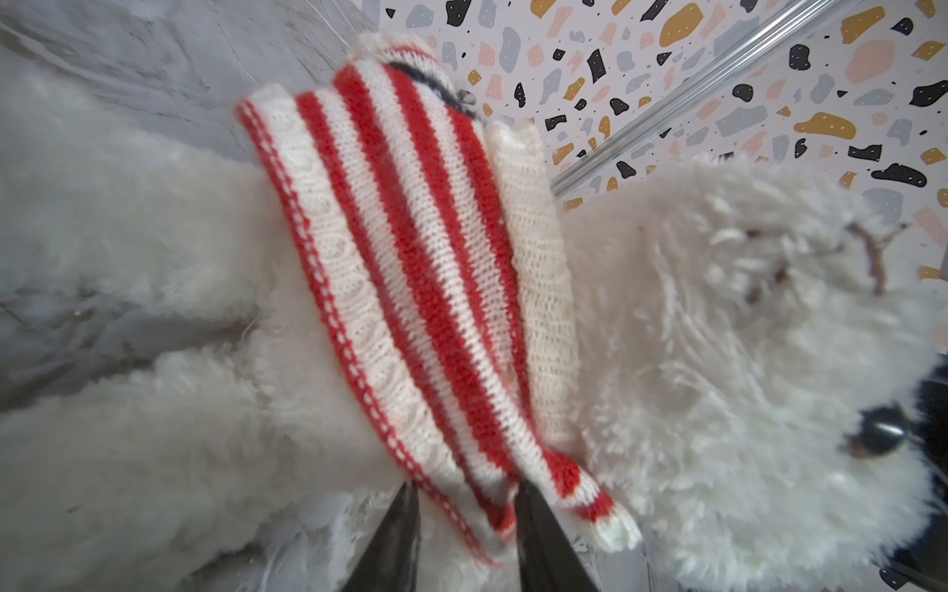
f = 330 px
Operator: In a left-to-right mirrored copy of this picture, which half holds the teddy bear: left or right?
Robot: left
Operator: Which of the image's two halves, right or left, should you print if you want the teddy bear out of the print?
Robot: left
